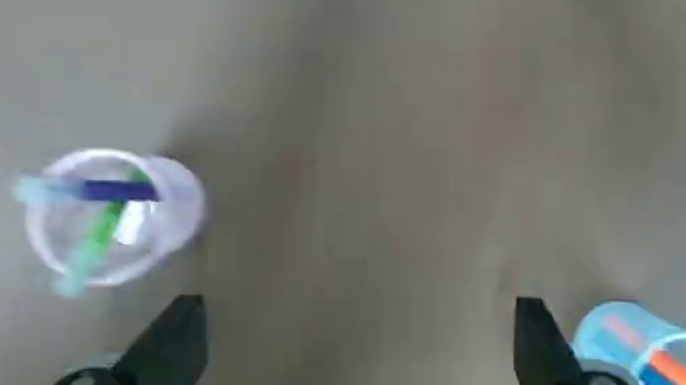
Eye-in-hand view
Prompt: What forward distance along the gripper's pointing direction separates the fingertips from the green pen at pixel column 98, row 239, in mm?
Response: Close to 188 millimeters.

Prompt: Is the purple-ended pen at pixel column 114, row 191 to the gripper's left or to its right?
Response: Left, as far as I can tell.

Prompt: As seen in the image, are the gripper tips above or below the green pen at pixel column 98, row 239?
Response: The gripper tips appear below the green pen at pixel column 98, row 239 in the image.

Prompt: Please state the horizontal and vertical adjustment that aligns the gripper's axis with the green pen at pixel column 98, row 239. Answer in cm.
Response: Shift 19.2 centimeters left and 4.5 centimeters down.

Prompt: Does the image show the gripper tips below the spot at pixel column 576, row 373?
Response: No.

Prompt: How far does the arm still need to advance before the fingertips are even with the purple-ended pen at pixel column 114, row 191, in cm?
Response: Estimated 21.1 centimeters.

